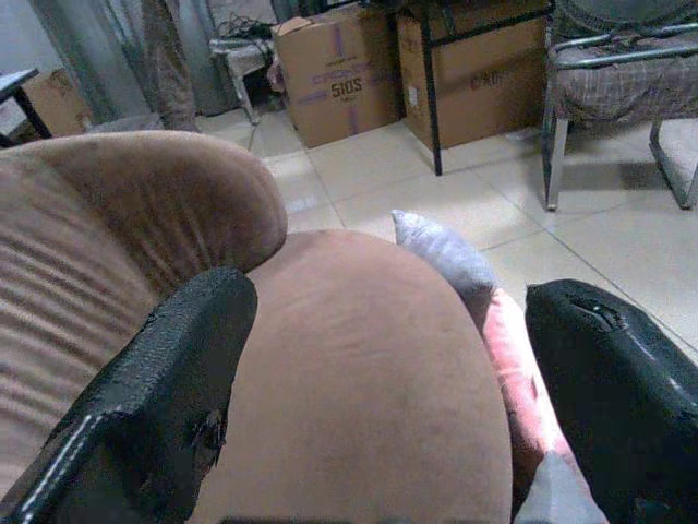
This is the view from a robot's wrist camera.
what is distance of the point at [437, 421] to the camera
Around 51.9cm.

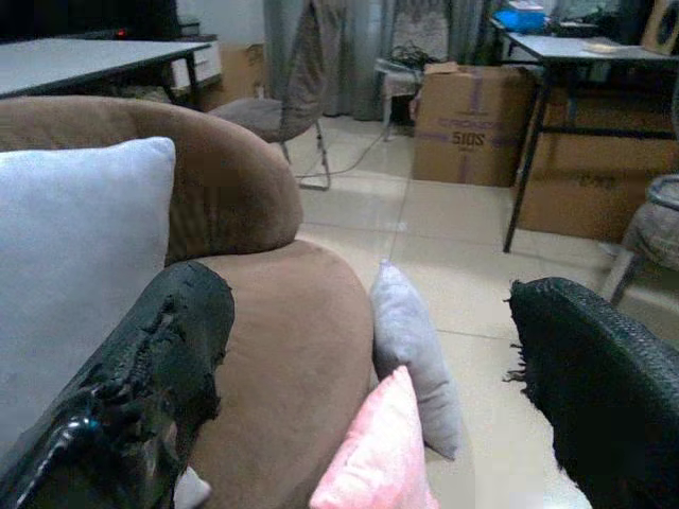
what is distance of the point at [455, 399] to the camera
Around 92.3cm.

